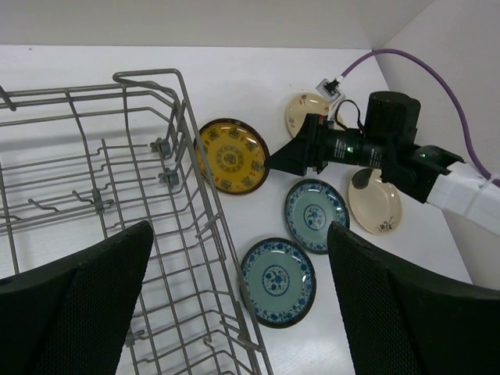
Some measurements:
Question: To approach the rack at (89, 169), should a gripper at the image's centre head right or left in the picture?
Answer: left

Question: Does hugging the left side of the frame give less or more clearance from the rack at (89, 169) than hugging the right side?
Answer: less

